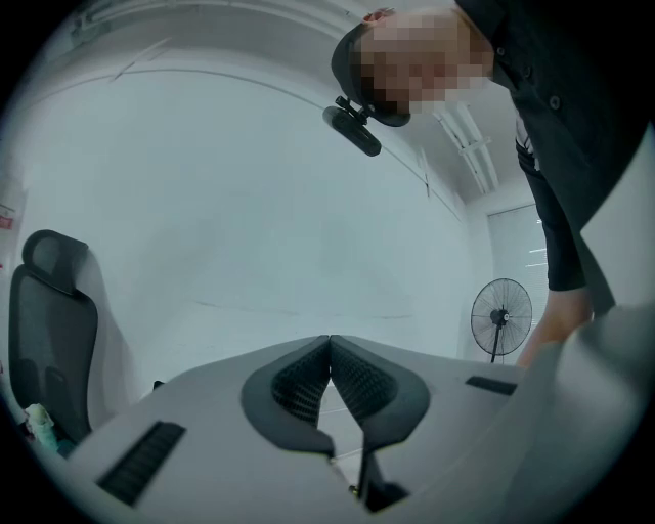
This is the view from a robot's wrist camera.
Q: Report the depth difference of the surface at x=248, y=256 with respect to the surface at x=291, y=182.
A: -8.0 cm
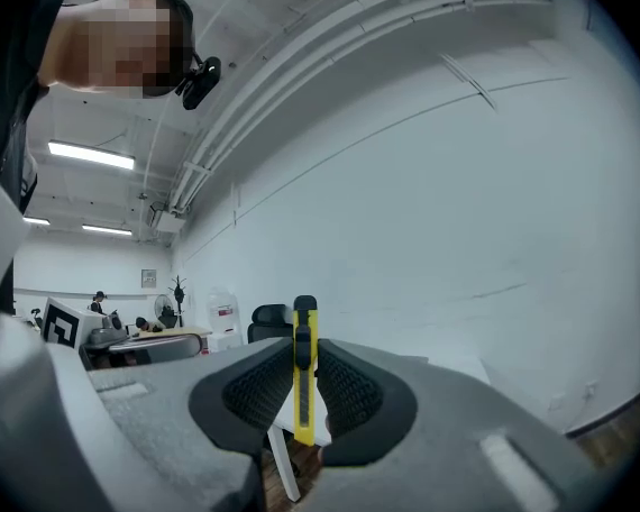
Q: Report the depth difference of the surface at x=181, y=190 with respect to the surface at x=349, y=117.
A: 66.8 cm
